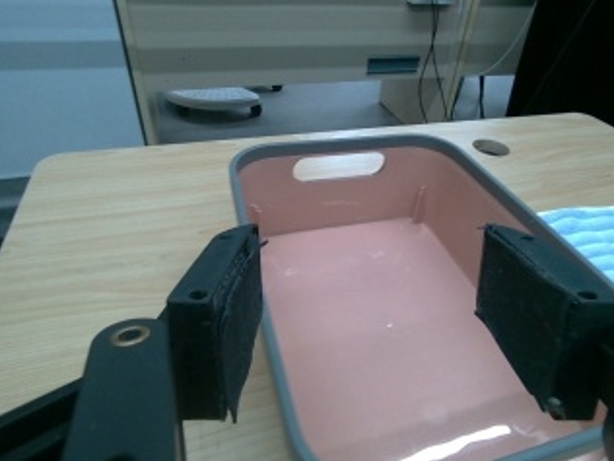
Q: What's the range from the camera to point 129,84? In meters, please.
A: Roughly 1.319m.
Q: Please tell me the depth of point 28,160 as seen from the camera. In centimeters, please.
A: About 136.4cm.
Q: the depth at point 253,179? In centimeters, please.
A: Somewhere near 34.7cm.
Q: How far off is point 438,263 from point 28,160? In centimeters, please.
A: About 142.9cm apart.
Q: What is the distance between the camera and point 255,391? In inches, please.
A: 10.6in, roughly.
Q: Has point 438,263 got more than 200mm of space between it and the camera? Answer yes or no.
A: Yes.
